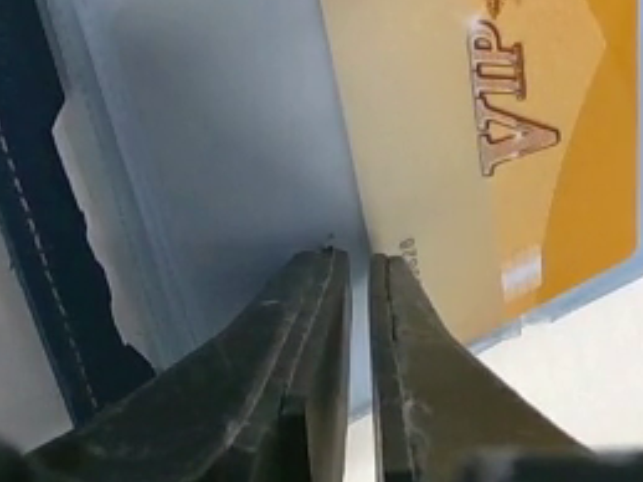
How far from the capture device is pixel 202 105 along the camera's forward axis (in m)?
0.130

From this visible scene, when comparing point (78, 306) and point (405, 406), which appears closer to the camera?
point (405, 406)

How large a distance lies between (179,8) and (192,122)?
0.016 metres

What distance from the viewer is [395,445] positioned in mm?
76

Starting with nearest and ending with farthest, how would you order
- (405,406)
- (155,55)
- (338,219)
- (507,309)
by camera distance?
(405,406) < (155,55) < (338,219) < (507,309)

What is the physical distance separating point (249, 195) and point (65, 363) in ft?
0.116

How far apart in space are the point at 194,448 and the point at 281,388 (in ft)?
0.061

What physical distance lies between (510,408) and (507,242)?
0.280 ft

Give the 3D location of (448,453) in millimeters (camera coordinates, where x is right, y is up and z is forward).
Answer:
(10, -16, 75)

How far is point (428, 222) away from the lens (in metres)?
0.158

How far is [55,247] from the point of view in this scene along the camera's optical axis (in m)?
0.133

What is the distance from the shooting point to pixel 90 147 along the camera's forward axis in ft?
0.411

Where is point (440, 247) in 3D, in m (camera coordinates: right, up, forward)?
(0.020, -0.001, 0.162)

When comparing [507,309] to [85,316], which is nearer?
[85,316]

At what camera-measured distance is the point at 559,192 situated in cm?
16.9

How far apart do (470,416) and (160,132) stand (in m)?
0.064

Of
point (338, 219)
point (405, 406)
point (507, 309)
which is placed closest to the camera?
point (405, 406)

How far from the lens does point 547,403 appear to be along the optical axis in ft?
0.703

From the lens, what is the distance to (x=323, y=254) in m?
0.139

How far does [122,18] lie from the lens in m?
0.119

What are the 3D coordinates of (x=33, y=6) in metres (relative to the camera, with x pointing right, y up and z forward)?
(-0.034, 0.028, 0.116)

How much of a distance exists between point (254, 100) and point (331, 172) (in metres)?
0.019
